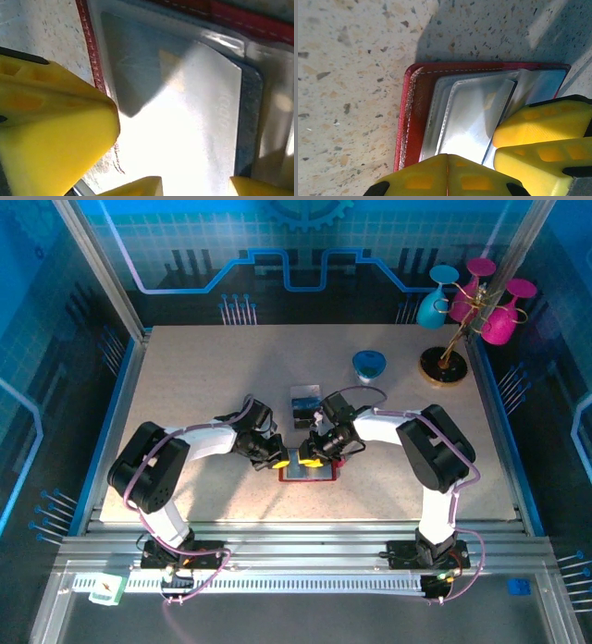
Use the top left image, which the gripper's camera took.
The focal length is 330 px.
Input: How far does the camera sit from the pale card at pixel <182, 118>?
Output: about 3.8 in
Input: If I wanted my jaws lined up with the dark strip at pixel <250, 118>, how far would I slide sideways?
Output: 0.5 in to the right
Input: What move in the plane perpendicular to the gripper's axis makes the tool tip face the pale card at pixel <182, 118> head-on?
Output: 0.2 in to the left; 0.7 in up
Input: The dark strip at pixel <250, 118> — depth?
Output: about 3.0 in
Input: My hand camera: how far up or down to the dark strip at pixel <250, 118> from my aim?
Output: 1.1 in up
